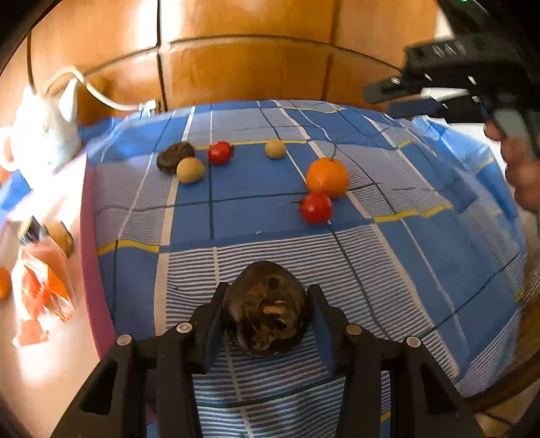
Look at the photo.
(1) Of the checked blue cloth and the rough round fruit, which one is farther from the camera?
(A) the checked blue cloth (B) the rough round fruit
Solution: (A) the checked blue cloth
(2) Give me the depth of the cherry tomato.
(A) 7.2 centimetres (B) 15.4 centimetres (C) 33.0 centimetres (D) 3.4 centimetres
Solution: (B) 15.4 centimetres
(3) the cherry tomato how wide
(A) 5.8 centimetres (B) 1.2 centimetres (C) 2.7 centimetres (D) 0.6 centimetres
Solution: (C) 2.7 centimetres
